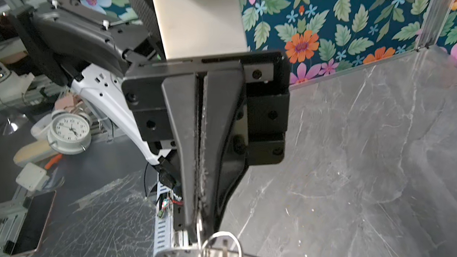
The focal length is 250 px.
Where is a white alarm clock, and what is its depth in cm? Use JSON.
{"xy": [69, 130], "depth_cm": 74.1}
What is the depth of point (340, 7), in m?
0.682
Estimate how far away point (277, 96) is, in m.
0.158
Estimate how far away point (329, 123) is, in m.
0.641
